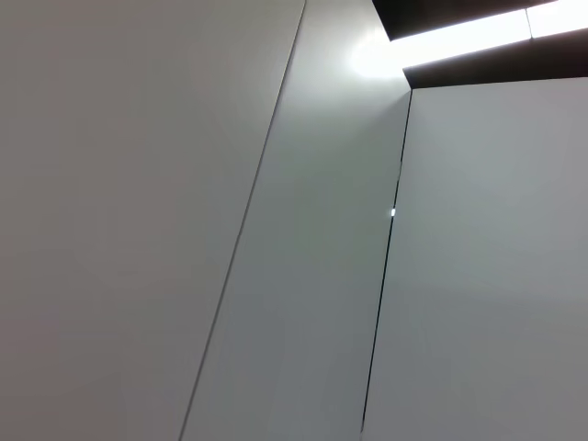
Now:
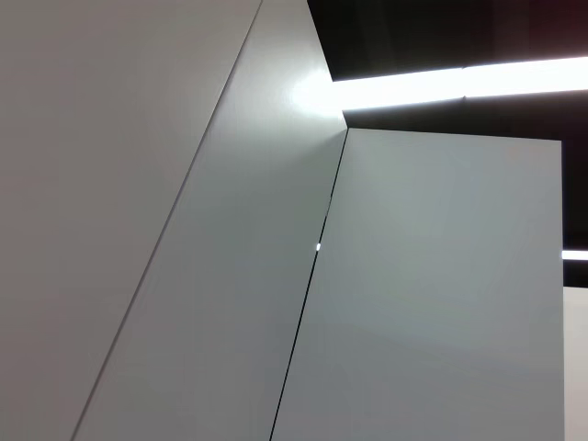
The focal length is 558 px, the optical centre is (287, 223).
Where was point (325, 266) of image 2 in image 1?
[401, 231]
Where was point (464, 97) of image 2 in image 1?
[531, 38]
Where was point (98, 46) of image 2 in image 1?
[169, 49]
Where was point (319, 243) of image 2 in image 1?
[393, 209]
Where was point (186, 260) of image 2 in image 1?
[268, 238]
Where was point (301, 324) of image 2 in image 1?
[383, 290]
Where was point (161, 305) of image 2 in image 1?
[250, 282]
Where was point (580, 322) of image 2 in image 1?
out of view
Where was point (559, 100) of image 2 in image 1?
out of view
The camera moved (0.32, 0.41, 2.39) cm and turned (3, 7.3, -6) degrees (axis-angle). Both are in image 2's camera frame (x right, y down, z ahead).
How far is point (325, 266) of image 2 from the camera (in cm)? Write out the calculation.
In image 1: (401, 231)
Lens distortion: small
With the camera's turn undone = (401, 231) rotated by (-3, -7.3, 6) degrees = (326, 268)
Parallax in y = 268 - 266 = 2 px, too small to triangulate
Estimated depth ≈ 100.9 cm
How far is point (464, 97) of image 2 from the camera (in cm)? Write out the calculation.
In image 1: (531, 38)
Lens distortion: small
With the camera's turn undone = (531, 38) rotated by (-3, -7.3, 6) degrees = (463, 99)
Parallax in y = 99 - 97 = 2 px, too small to triangulate
Estimated depth ≈ 249.8 cm
